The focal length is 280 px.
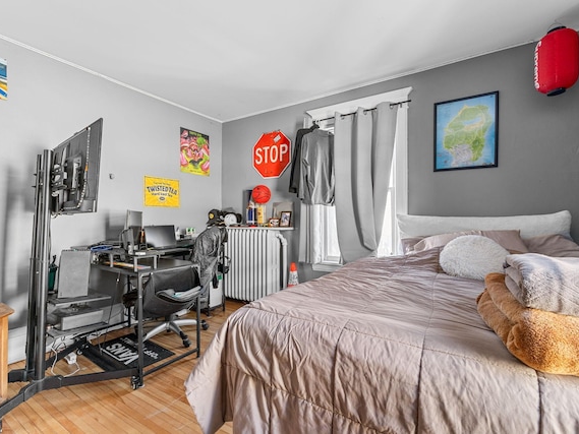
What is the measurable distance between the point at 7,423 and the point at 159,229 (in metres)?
1.68

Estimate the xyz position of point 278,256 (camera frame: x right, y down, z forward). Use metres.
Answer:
(-0.13, 0.47, 3.24)

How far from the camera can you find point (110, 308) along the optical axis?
223 centimetres

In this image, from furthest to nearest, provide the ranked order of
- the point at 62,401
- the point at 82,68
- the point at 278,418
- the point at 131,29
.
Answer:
the point at 82,68
the point at 131,29
the point at 62,401
the point at 278,418

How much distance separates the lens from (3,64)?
2.20 meters

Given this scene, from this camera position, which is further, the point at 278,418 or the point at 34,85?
the point at 34,85

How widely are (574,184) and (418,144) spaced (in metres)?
1.17

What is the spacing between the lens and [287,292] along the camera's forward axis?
4.20 ft

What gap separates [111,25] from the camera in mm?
2066

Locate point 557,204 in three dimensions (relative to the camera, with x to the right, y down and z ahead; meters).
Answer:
(2.08, -0.09, 2.10)

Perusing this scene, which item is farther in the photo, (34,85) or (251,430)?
(34,85)

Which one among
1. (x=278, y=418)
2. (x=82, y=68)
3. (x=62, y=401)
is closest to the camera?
(x=278, y=418)

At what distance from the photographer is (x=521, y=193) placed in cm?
221

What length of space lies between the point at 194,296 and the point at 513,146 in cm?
286

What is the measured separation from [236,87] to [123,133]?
129 centimetres

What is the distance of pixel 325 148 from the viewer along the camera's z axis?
9.98 ft

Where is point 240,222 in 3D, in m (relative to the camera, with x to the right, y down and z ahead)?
(-0.66, 0.07, 3.80)

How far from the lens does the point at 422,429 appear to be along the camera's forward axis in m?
0.67

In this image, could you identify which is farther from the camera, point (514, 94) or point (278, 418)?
point (514, 94)

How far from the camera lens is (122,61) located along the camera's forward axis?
2.53m

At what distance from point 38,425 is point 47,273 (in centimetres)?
81

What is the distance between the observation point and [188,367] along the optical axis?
2.09 meters

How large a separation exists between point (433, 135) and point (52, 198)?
3055 mm
